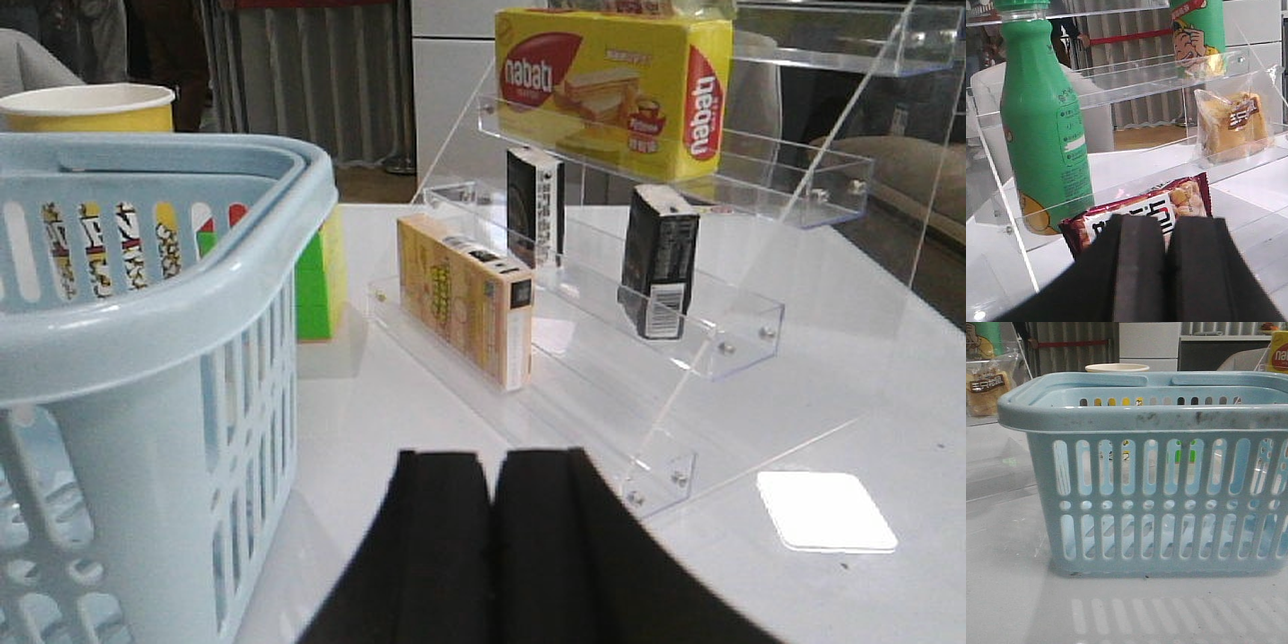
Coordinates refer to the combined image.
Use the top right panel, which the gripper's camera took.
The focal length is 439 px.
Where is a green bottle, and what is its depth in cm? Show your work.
Location: (1042, 113)
Edges: (1001, 116), (1078, 102)
Apparent span = sqrt((1078 - 1001)**2 + (116 - 102)**2) = 78 px
Physical span ~ 6.4 cm
Depth = focal length * physical span / apparent span = 439 * 6.4 / 78 = 36.0 cm
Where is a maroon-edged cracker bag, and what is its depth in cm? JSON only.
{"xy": [1151, 206], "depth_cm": 37.7}
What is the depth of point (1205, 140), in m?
0.50
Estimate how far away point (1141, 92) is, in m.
0.48
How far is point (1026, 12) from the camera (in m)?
0.34
